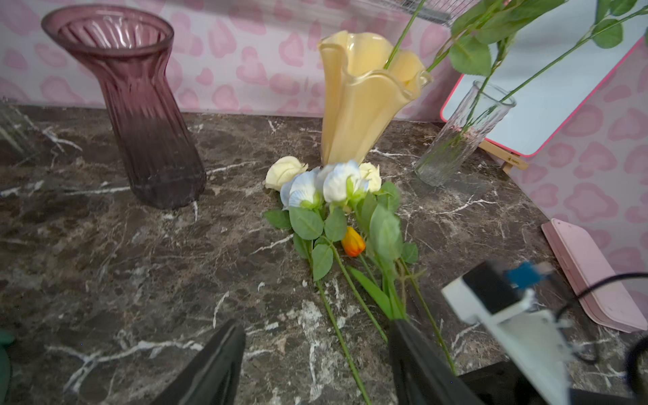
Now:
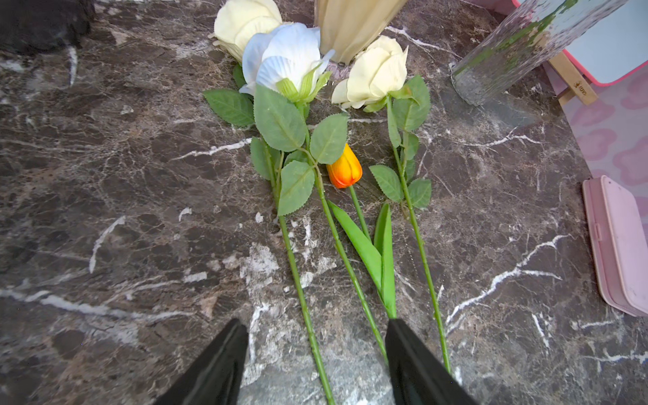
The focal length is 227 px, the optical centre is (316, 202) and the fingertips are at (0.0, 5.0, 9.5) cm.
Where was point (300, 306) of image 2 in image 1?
[340, 341]
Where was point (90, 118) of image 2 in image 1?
[206, 237]
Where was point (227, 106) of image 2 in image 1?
[277, 218]
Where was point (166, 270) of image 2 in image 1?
[254, 323]
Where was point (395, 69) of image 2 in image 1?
[373, 179]
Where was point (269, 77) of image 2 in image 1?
[295, 201]
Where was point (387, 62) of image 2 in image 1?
[367, 176]
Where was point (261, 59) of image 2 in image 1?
[289, 194]
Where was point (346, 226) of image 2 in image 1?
[361, 282]
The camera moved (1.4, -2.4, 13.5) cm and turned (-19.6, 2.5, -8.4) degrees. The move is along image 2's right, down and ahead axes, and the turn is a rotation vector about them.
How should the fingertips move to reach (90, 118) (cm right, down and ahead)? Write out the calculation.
Match in image 1: (206, 237)
Lens distortion: small
Corrected for the turn = (206, 237) rotated by (19.6, -2.5, 8.4) degrees = (193, 141)
Disparity in x = 193 − 90 = 103 px
Pixels from centre = 193 − 316 = -123 px
Depth = (focal length × move right − pixels from centre × move ahead) ÷ disparity = (227 × 1.4 − (-123) × 13.5) ÷ 103 = (317.8 − (-1660.5)) ÷ 103 = 1978.3 ÷ 103 = 19.2 cm
Right of the camera ≈ -19.2 cm
Down from the camera ≈ -6.7 cm
From the fingertips = (right, down, depth) − fingertips = (-19.2, -6.7, 19.2) − (0.0, 5.0, 9.5) = (-19.2, -11.7, 9.7) cm
Would closing now pinch that exact spot? no
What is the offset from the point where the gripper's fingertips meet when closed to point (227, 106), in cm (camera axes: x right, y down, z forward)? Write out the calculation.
Match in image 1: (277, 218)
Lens distortion: small
Corrected for the turn = (277, 218) rotated by (19.6, -2.5, 8.4) degrees = (269, 132)
Disparity in x = 269 − 227 = 42 px
Pixels from centre = 269 − 316 = -47 px
Depth = (focal length × move right − pixels from centre × move ahead) ÷ disparity = (227 × 1.4 − (-47) × 13.5) ÷ 42 = (317.8 − (-634.5)) ÷ 42 = 952.3 ÷ 42 = 22.7 cm
Right of the camera ≈ -8.9 cm
Down from the camera ≈ -9.0 cm
From the fingertips = (right, down, depth) − fingertips = (-8.9, -9.0, 22.7) − (0.0, 5.0, 9.5) = (-8.9, -14.0, 13.2) cm
Would closing now pinch that exact spot? no
